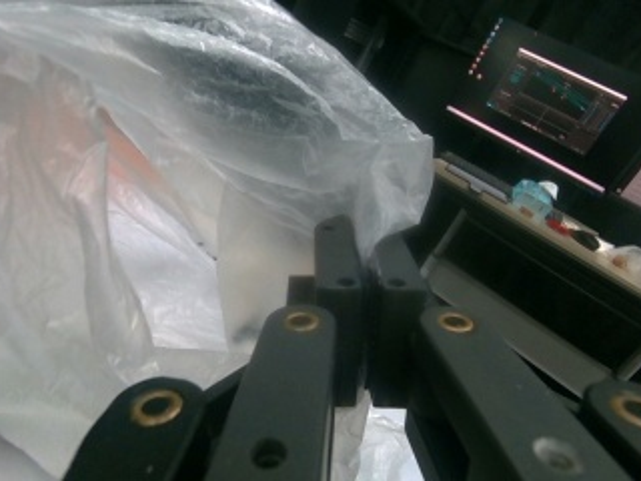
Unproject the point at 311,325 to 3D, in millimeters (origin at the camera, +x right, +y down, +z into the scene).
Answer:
(-1, 14, 72)

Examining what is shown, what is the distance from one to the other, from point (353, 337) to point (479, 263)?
1720mm

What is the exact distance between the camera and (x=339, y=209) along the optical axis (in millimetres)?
113

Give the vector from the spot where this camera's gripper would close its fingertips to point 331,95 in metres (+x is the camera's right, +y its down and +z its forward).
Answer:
(-0.005, -0.045, 0.004)

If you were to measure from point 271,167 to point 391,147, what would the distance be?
3.2 cm

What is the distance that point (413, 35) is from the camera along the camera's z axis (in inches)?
78.36

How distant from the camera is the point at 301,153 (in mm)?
113

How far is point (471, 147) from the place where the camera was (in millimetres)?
1716

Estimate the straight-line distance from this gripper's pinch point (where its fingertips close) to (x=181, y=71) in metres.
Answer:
0.07

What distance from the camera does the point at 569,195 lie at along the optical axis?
4.860 ft

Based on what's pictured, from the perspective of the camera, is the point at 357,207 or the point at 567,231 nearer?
the point at 357,207

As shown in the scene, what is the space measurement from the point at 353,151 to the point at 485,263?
1.69m

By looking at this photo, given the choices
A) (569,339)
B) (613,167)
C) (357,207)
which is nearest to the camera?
(357,207)

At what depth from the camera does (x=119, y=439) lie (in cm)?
5.2

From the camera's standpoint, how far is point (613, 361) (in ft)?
5.05

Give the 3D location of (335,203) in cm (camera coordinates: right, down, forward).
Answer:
(0.4, -1.0, 11.3)

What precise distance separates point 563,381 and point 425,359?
6.087 feet

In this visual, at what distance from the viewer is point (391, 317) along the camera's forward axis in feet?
0.26

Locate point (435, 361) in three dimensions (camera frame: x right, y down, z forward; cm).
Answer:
(1.7, 1.8, 6.6)

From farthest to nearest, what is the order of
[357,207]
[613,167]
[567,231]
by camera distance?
[613,167] → [567,231] → [357,207]

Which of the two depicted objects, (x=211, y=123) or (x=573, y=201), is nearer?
(x=211, y=123)

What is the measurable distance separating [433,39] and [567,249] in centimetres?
125.4

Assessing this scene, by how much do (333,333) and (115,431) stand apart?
33mm

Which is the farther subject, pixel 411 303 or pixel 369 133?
pixel 369 133

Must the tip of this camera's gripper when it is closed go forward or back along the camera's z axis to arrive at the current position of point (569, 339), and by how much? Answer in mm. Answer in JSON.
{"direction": "forward", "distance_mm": 1484}

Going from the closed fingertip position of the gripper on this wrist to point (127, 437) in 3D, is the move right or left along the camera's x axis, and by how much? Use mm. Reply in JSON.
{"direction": "left", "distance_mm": 31}

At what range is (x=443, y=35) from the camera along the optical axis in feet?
6.30
